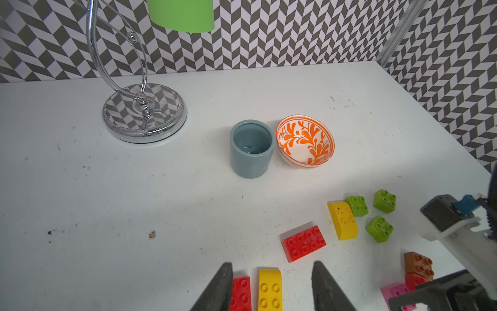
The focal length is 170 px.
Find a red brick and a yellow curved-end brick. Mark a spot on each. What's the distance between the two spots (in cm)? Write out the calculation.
Red brick: pixel (240, 293), depth ≈ 22.8 cm
Yellow curved-end brick: pixel (270, 291), depth ≈ 23.4 cm
Offset across the image ≈ 3.9 cm
Depth offset = 23.4 − 22.8 = 0.6 cm
Distance = √(offset across the image² + depth offset²) = √(3.9² + 0.6²) = 3.9 cm
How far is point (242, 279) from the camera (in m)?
0.235
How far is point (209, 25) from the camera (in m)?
0.251
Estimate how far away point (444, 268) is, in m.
0.308
